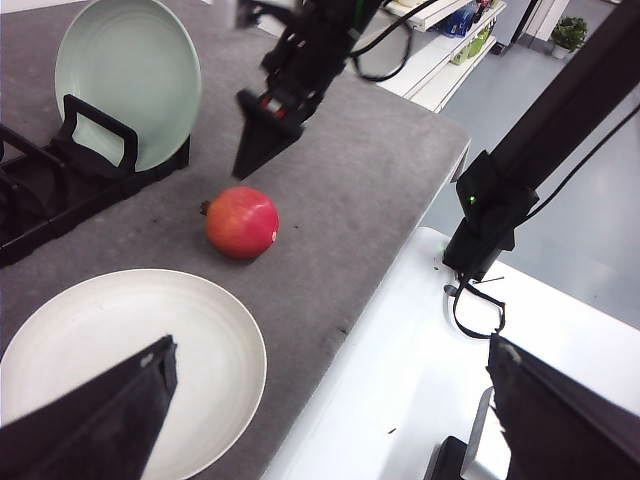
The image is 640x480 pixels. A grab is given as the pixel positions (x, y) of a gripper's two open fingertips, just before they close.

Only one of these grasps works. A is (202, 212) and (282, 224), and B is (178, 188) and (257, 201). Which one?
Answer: A

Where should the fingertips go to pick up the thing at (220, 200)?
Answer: [[201, 217], [282, 231]]

